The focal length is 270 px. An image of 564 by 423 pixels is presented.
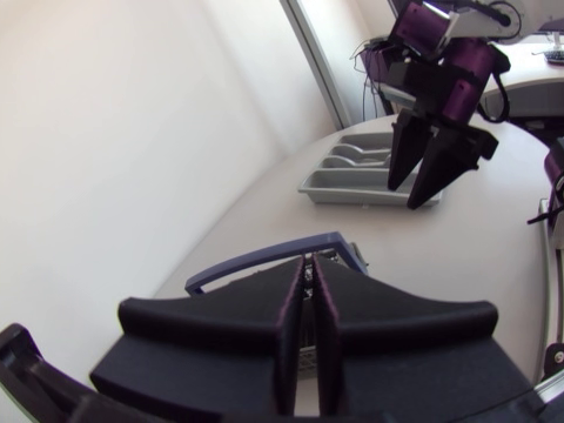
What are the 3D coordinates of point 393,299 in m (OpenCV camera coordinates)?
(0.025, 0.020, 0.055)

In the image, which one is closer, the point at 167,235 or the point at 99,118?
the point at 99,118

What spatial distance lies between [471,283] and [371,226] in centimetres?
25.1

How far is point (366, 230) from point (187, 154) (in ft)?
1.940

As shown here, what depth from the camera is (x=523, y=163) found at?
41.8 centimetres

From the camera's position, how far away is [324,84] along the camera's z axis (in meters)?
0.930

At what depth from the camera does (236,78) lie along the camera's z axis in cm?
90.9

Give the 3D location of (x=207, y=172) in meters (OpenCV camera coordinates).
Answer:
(-0.252, -0.128, 0.863)

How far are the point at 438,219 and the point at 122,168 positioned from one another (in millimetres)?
798

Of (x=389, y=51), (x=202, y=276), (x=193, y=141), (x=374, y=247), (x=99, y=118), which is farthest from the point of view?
(x=389, y=51)

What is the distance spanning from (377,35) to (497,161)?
1.813m

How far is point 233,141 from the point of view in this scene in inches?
36.62

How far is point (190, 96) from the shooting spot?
0.788 metres

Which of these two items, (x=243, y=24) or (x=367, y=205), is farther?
(x=243, y=24)

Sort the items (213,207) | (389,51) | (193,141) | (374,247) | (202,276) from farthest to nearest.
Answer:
1. (389,51)
2. (213,207)
3. (193,141)
4. (374,247)
5. (202,276)

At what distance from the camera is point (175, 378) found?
0.035m

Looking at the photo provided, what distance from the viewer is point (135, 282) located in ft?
2.265

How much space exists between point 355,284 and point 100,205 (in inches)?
29.80

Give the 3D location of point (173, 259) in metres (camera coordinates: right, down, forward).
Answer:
(-0.344, 0.153, 0.785)

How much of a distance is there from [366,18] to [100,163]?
2112 millimetres

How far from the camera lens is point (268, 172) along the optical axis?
101.1cm

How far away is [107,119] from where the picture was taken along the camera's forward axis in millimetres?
603

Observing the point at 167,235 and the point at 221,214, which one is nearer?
the point at 167,235
